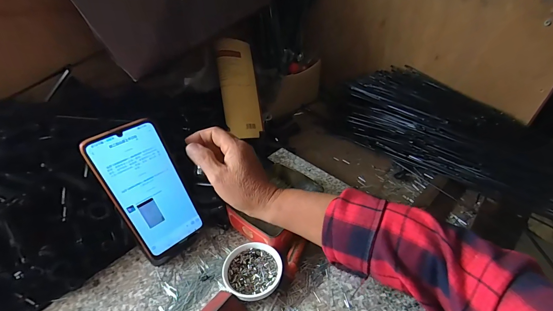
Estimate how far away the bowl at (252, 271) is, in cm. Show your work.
Endpoints: (221, 271), (283, 271)
True size ≈ 7.9 cm
Size in the image = 283 - 221 = 62 px
Focal length ≈ 290 px
Depth = focal length × true size / size in the image = 290 × 7.9 / 62 = 37.0 cm
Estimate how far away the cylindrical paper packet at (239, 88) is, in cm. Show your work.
Endpoints: (229, 38), (245, 139)
True size ≈ 20.4 cm
Size in the image = √((245 - 229)² + (139 - 38)²) = 102 px
Depth = focal length × true size / size in the image = 290 × 20.4 / 102 = 58.0 cm
